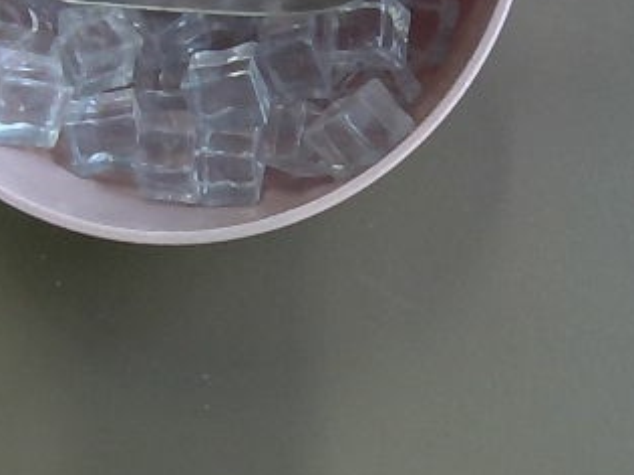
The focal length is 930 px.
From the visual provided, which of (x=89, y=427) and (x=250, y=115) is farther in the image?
(x=89, y=427)

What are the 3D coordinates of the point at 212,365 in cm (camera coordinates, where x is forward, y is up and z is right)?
(35.8, -4.9, -4.0)

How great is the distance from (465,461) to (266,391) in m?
0.080

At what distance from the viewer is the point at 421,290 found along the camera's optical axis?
13.84 inches

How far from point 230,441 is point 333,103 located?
0.138m

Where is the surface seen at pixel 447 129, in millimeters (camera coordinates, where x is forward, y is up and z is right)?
(355, 41, 50)

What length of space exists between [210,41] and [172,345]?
0.120 m

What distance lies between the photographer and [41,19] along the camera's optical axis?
313 mm

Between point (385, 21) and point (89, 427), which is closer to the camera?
point (385, 21)

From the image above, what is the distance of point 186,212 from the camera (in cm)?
30.5

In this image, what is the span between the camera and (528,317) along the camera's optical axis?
346 mm

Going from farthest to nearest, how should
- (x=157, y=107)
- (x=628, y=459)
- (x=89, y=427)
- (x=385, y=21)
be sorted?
1. (x=89, y=427)
2. (x=628, y=459)
3. (x=157, y=107)
4. (x=385, y=21)

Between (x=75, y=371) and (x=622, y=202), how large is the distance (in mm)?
219

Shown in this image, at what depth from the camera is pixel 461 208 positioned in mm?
352

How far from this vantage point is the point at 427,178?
0.355 metres

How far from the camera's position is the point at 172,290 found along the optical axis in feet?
1.188

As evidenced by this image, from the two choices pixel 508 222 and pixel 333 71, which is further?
pixel 508 222

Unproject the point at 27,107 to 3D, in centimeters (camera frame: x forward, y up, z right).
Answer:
(30.5, 4.1, -9.2)

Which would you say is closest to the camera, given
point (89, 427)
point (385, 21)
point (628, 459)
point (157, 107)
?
point (385, 21)

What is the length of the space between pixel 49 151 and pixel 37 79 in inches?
0.93

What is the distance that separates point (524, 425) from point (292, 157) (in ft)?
0.441

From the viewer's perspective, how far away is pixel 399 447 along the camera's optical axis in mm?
349

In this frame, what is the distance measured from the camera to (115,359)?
0.363 meters
